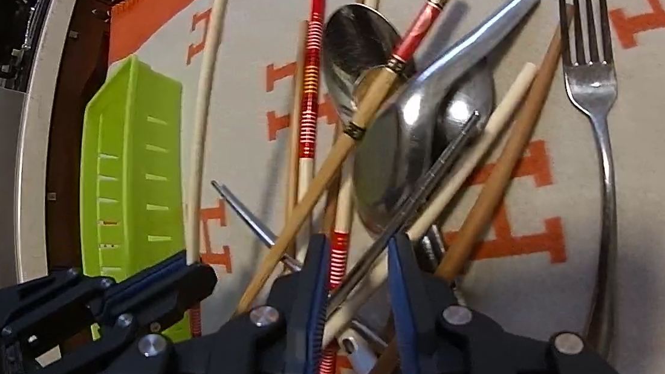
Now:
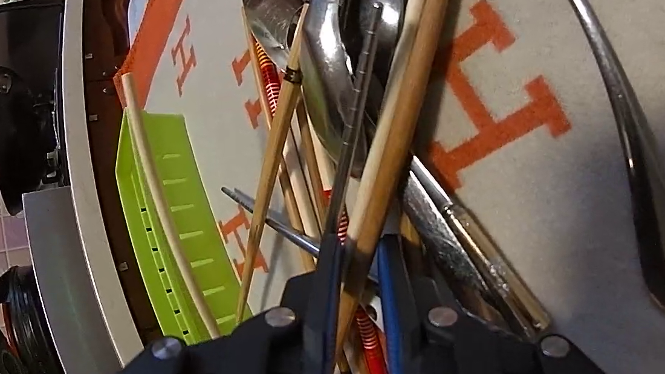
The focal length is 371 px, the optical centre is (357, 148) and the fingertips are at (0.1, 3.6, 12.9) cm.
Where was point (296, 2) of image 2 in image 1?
[377, 56]
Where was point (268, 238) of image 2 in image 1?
[245, 243]
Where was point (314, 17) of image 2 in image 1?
[410, 96]
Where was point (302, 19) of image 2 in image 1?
[386, 85]
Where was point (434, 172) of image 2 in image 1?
[447, 254]
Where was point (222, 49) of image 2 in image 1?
[260, 47]
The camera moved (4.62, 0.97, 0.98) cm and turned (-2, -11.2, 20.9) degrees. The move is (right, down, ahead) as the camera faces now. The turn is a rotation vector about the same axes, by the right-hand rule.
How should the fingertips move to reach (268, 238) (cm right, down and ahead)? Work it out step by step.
In image 1: (245, 243)
Lens distortion: small
Without the rotation = (245, 243) rotated by (2, 11.2, -20.9) degrees = (357, 247)
Disparity in x = 357 - 268 = 89 px
Pixels from centre = 357 - 357 = 0 px
Depth = (focal length · move right - pixels from centre · move ahead) / disparity = (371 · 4.62 - 0 · 0.98) / 89 = (1714.02 - 0) / 89 = 1714.02 / 89 = 19.3 cm
Right of the camera ≈ -4.8 cm
Down from the camera ≈ 4.9 cm
From the fingertips = (right, down, depth) - fingertips = (-4.8, 4.9, 19.3) - (0.1, 3.6, 12.9) = (-4.9, 1.3, 6.4) cm
Is that point where the fingertips would close? no
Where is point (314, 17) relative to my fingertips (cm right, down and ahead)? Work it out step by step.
In image 1: (410, 96)
Lens distortion: small
Without the rotation = (410, 96) rotated by (2, 11.2, -20.9) degrees = (460, 51)
Disparity in x = 460 - 314 = 146 px
Pixels from centre = 460 - 357 = 103 px
Depth = (focal length · move right - pixels from centre · move ahead) / disparity = (371 · 4.62 - 103 · 0.98) / 146 = (1714.02 - 100.94) / 146 = 1613.08 / 146 = 11.0 cm
Right of the camera ≈ -1.3 cm
Down from the camera ≈ -4.1 cm
From the fingertips = (right, down, depth) - fingertips = (-1.3, -4.1, 11.0) - (0.1, 3.6, 12.9) = (-1.4, -7.7, -1.9) cm
Is that point where the fingertips would close? no
